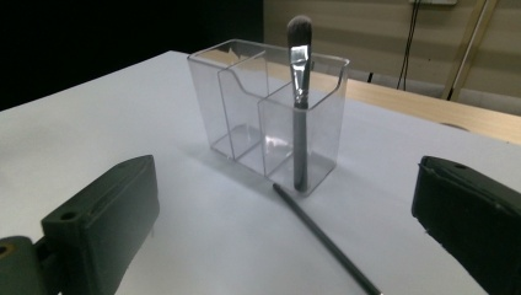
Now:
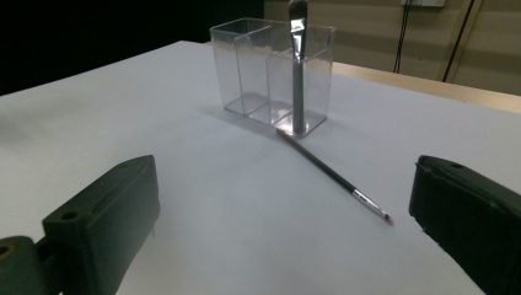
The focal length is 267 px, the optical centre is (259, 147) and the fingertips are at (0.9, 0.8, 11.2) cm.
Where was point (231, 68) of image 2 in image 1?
[216, 103]
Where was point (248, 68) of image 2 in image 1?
[237, 106]
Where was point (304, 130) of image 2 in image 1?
[307, 187]
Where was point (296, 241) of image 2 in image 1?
out of view
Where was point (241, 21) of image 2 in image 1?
[229, 43]
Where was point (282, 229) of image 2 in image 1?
out of view
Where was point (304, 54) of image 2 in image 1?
[307, 92]
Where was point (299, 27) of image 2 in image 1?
[301, 57]
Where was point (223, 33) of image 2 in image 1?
[204, 63]
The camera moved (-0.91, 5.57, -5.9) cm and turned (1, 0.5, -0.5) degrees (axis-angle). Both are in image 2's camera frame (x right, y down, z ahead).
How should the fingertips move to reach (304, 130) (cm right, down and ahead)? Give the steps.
Same point in image 1: (307, 187)
Lens distortion: small
With the camera's turn undone = (307, 187) rotated by (-1, -0.5, 0.5) degrees = (304, 192)
Shift in y = 192 - 130 = 62 px
Pixels from centre = 192 - 147 = 45 px
Depth = (focal length * move down - pixels from centre * move ahead) / shift = (267 * 5.57 - 45 * (-5.9)) / 62 = (1487.19 - (-265.5)) / 62 = 1752.69 / 62 = 28.3 cm
Right of the camera = (x - centre x) * depth / focal length = (304 - 259) * 28.3 / 267 = 4.8 cm
Down from the camera = (y - centre y) * depth / focal length = (130 - 147) * 28.3 / 267 = -1.8 cm
From the fingertips = (right, down, depth) - fingertips = (4.8, -1.8, 28.3) - (0.9, 0.8, 11.2) = (3.9, -2.6, 17.1) cm
Between the fingers? no
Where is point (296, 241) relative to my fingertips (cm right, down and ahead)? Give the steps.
Same point in image 1: out of view, so can't triangulate
Depth ≈ 18.7 cm
Right of the camera = (x - centre x) * depth / focal length = (296 - 259) * 18.7 / 267 = 2.6 cm
Down from the camera = (y - centre y) * depth / focal length = (241 - 147) * 18.7 / 267 = 6.6 cm
From the fingertips = (right, down, depth) - fingertips = (2.6, 6.6, 18.7) - (0.9, 0.8, 11.2) = (1.7, 5.8, 7.5) cm
Between the fingers? no
